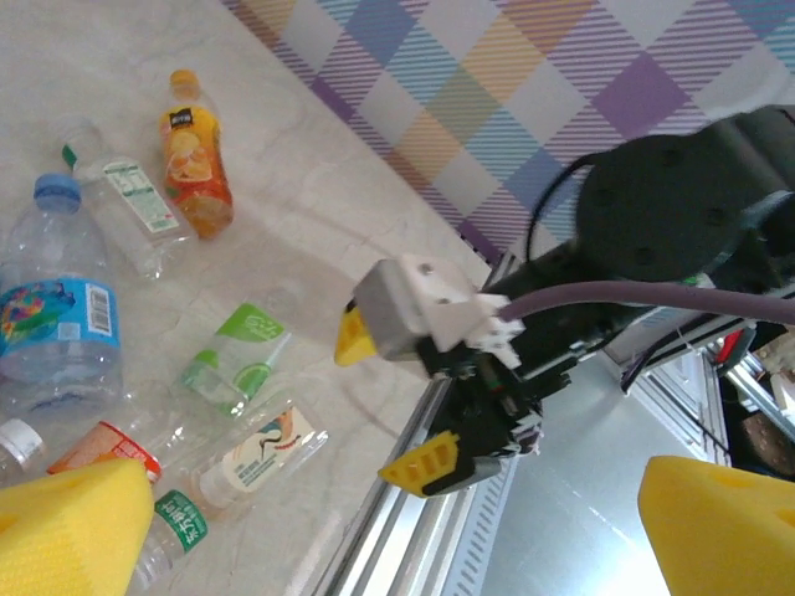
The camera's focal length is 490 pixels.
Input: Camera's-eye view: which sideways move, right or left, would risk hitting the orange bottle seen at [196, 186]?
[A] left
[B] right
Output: [A] left
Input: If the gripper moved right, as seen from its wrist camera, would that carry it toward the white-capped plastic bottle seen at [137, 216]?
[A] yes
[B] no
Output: [B] no
